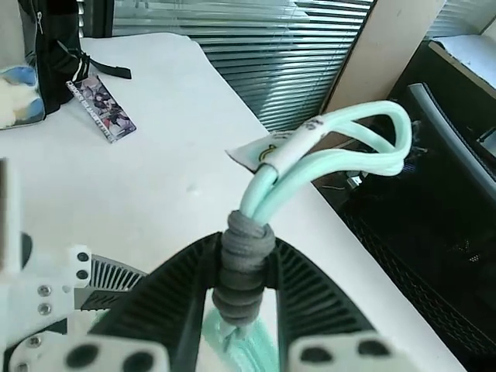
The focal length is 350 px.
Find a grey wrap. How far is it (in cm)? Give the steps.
Pixel: (249, 242)
Endpoints: (222, 265), (263, 275)
Apparent span = sqrt((263 - 222)**2 + (275 - 265)**2) = 42 px
Physical span ~ 1.6 cm
Depth = focal length * physical span / apparent span = 350 * 1.6 / 42 = 13.3 cm
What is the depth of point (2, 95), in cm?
41.0
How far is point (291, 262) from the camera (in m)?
0.119
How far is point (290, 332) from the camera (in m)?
0.088
